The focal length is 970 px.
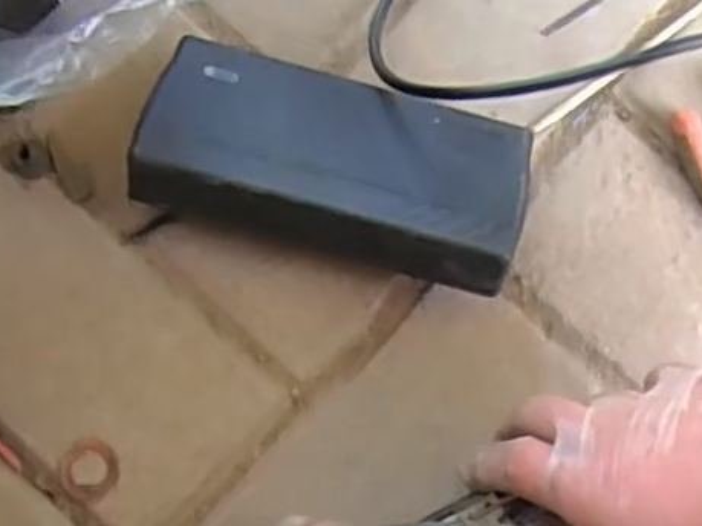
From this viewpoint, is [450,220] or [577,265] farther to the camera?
[577,265]

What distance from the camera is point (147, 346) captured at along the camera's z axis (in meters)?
0.426

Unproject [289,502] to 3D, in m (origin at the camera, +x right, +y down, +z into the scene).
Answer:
(-0.026, 0.103, 0.417)

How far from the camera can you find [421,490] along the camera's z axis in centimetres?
41.5

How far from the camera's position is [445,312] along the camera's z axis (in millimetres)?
430

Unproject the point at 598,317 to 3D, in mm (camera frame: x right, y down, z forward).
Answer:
(111, 24, 432)

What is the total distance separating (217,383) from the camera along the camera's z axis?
0.425 meters

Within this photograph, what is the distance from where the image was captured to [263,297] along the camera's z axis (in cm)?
43.5

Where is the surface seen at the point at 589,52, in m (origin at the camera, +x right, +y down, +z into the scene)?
(0.111, -0.098, 0.448)

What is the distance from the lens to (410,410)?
42.3 centimetres

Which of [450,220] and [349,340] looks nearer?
[450,220]

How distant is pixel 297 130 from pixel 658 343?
0.186 metres

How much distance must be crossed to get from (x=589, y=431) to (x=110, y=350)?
0.207 metres

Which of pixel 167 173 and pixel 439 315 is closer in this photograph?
pixel 167 173

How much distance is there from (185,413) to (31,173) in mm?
129

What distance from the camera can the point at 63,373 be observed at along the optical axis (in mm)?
423

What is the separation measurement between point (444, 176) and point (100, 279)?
0.160 meters

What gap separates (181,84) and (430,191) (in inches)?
4.44

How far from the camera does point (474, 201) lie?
39.6 cm

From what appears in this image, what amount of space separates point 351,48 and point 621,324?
0.179m

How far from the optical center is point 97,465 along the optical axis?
0.415 meters
